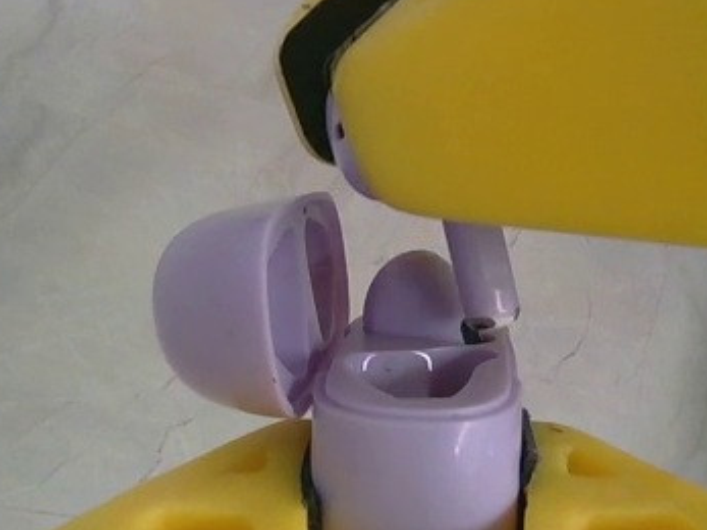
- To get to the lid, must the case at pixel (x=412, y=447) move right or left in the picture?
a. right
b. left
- b
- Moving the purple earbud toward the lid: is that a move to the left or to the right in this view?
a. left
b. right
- a
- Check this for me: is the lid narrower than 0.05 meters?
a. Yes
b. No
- a
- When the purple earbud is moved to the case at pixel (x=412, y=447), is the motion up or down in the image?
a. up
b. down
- b
